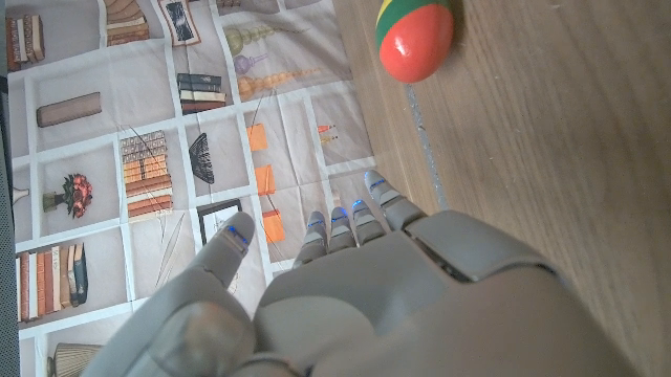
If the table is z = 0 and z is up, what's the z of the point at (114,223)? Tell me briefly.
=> It's 0.587 metres up.
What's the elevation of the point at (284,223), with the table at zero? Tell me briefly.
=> It's 0.227 metres up.
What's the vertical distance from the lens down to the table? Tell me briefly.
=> The camera is at 0.125 metres.
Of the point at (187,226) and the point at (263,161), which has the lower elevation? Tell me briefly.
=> The point at (263,161) is lower.
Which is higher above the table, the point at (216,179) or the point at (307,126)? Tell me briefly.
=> The point at (216,179) is higher.
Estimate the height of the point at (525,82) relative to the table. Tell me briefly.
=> It's 0.000 metres up.
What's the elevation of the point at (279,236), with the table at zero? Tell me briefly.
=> It's 0.244 metres up.
